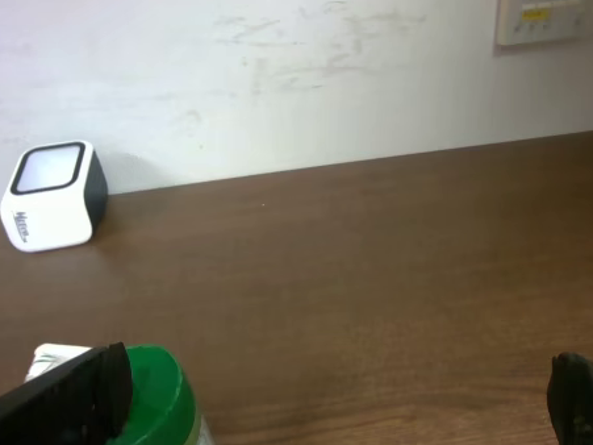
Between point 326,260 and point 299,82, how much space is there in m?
0.268

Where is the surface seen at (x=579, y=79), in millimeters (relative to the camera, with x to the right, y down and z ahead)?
(416, -210, 590)

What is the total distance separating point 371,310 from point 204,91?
374mm

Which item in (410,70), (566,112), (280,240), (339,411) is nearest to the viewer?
(339,411)

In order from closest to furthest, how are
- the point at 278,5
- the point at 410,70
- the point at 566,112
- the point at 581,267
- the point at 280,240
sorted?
1. the point at 581,267
2. the point at 280,240
3. the point at 278,5
4. the point at 410,70
5. the point at 566,112

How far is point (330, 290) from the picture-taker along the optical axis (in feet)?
1.267

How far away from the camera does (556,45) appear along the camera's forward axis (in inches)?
22.24

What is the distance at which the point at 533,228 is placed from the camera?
16.88 inches

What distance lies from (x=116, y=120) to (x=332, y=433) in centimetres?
49.0

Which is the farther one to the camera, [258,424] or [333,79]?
[333,79]

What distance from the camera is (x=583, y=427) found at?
7.8 centimetres

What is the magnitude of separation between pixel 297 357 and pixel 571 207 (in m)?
0.355

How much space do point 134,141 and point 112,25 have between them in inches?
5.75

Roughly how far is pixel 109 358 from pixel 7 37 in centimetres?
58.4

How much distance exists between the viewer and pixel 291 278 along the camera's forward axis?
41.0cm

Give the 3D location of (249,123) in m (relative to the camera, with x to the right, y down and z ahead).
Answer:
(-0.064, -0.137, 0.596)

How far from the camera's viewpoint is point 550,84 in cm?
59.3

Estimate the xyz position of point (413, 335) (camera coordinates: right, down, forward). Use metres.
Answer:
(0.092, 0.087, 0.326)

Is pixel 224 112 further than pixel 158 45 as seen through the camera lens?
Yes

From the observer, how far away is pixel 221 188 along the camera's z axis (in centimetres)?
61.1

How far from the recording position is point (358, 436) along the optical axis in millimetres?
262

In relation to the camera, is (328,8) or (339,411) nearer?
(339,411)

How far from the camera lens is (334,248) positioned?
44.5 cm
